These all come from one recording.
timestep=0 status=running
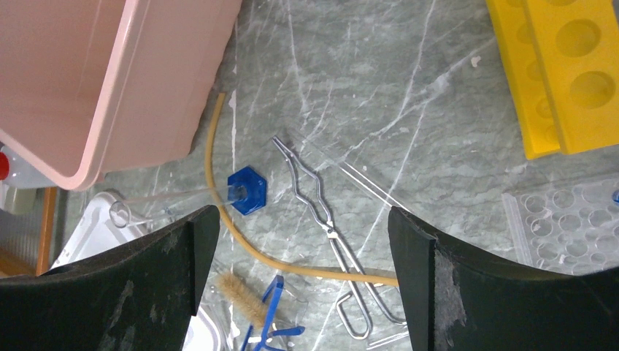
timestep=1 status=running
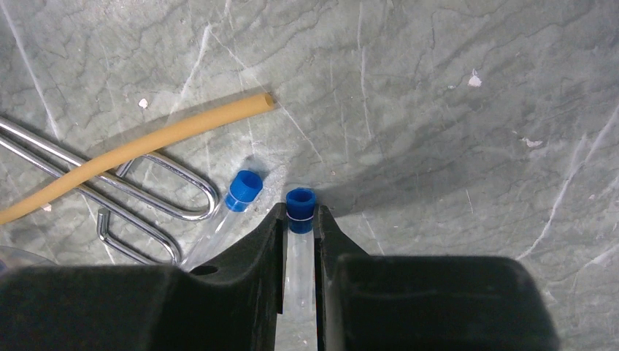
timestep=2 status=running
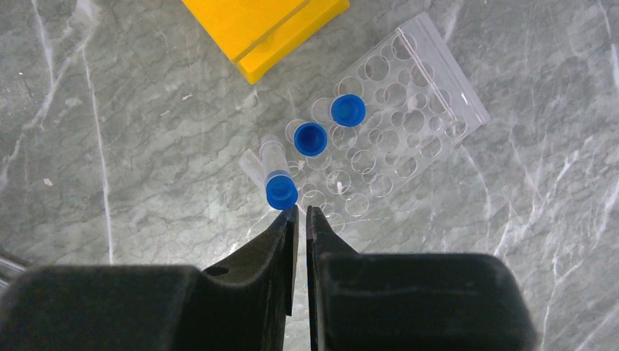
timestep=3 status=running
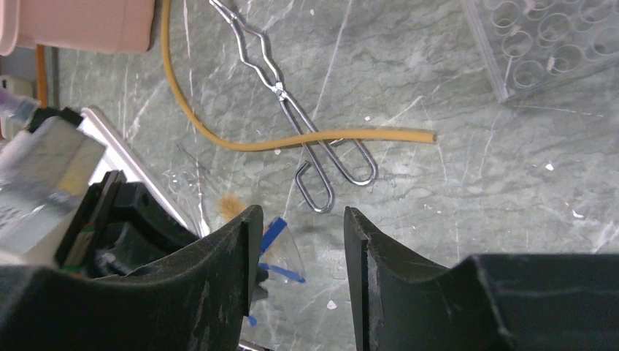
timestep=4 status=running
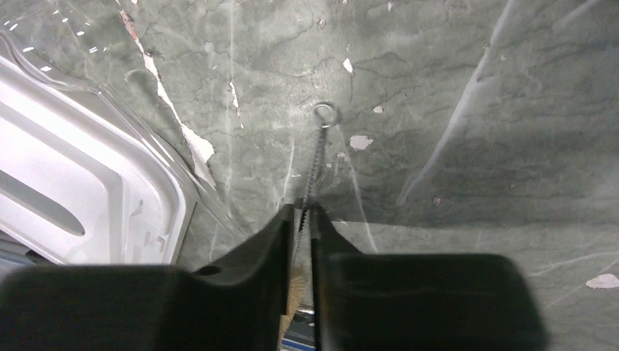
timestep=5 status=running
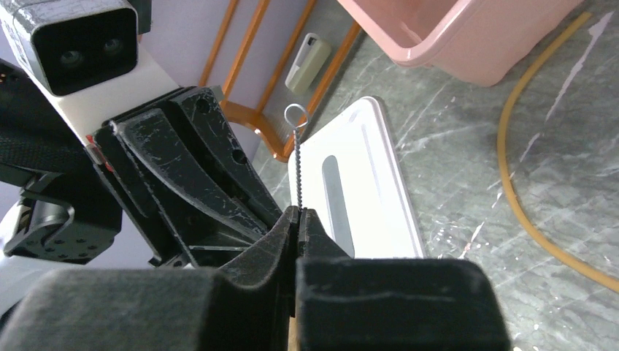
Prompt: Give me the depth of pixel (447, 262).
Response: 3.5 cm

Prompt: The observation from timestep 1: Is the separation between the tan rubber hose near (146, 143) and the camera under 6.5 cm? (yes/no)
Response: no

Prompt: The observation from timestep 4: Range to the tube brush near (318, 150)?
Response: 12.7 cm

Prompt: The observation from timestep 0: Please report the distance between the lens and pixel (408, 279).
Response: 11.6 cm

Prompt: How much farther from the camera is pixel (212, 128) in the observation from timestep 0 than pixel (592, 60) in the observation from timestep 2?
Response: 16.4 cm

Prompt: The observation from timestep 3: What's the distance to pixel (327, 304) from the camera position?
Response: 31.1 cm

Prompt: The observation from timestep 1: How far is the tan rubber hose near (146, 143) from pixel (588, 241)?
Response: 20.1 cm

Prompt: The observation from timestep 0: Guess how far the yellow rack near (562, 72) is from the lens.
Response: 19.0 cm

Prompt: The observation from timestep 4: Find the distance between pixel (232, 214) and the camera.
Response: 17.8 cm

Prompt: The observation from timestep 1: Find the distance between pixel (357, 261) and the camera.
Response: 3.5 cm

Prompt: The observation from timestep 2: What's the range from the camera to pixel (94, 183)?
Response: 20.3 cm

